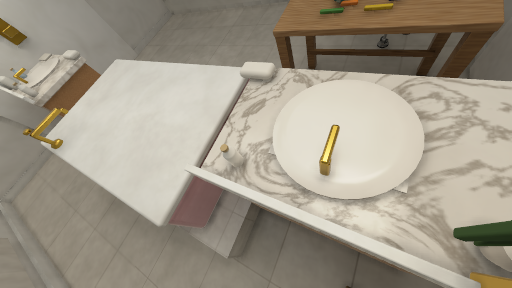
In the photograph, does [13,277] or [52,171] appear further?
[52,171]

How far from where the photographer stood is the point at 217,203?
135.3 centimetres

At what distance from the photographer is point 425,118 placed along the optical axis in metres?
0.607

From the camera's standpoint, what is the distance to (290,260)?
123.9 cm

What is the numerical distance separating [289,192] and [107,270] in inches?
77.65

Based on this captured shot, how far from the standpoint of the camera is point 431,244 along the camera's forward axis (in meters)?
0.466

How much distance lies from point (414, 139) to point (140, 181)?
129.6 cm

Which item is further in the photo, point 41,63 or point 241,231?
point 41,63

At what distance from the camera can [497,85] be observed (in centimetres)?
58.5

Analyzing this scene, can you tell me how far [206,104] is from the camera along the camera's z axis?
1222 mm

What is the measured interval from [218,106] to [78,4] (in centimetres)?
325.0

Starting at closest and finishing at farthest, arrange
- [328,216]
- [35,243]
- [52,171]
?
[328,216]
[35,243]
[52,171]

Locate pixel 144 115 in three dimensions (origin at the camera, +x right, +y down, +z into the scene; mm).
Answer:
(-833, -213, 1384)

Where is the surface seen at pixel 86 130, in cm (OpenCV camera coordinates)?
(-141.3, -11.3, 154.4)

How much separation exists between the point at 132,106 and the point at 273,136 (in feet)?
4.391

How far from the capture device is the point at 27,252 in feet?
6.200

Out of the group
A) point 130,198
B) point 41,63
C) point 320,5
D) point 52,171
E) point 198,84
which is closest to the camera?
point 130,198

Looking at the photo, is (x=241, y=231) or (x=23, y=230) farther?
(x=23, y=230)

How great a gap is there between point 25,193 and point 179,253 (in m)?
2.781

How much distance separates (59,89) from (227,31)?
2191 millimetres

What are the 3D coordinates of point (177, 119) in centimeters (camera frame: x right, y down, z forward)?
(-52.7, -16.5, 124.4)

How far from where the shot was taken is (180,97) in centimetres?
134.7

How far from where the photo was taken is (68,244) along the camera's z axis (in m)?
1.900
